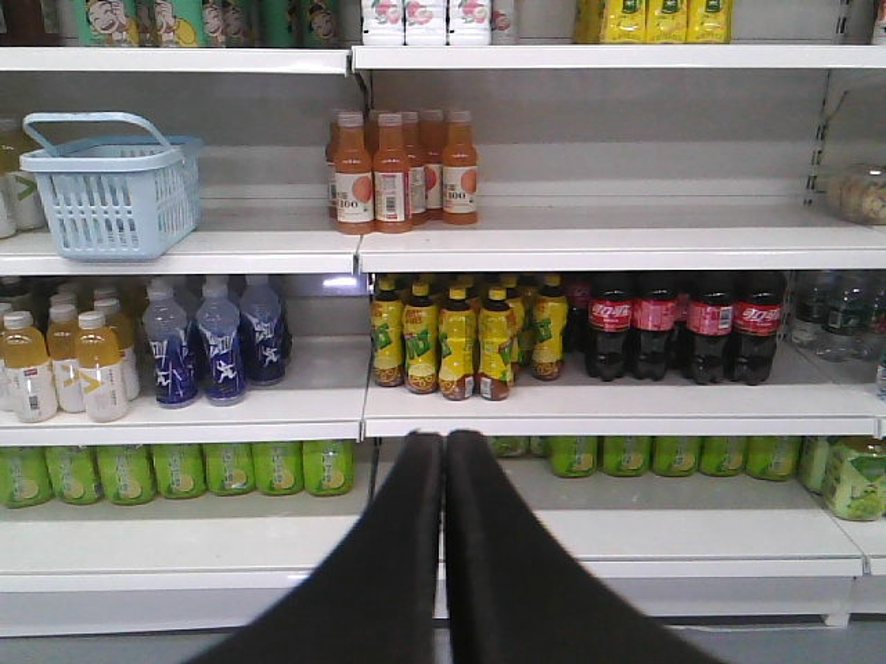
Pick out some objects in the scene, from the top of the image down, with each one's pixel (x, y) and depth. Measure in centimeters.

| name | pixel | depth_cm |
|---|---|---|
| light blue plastic basket | [104, 198] | 97.1 |
| yellow labeled bottle | [420, 316] | 119.6 |
| white capped juice bottle | [97, 349] | 112.0 |
| white capped juice bottle | [28, 365] | 112.1 |
| green can | [721, 455] | 140.3 |
| green can | [673, 455] | 140.0 |
| green can | [568, 455] | 141.2 |
| green can | [775, 458] | 138.2 |
| green can | [278, 465] | 136.3 |
| green can | [328, 466] | 136.2 |
| green can | [179, 468] | 134.7 |
| green can | [230, 471] | 136.3 |
| green can | [126, 476] | 133.6 |
| green can | [75, 479] | 134.0 |

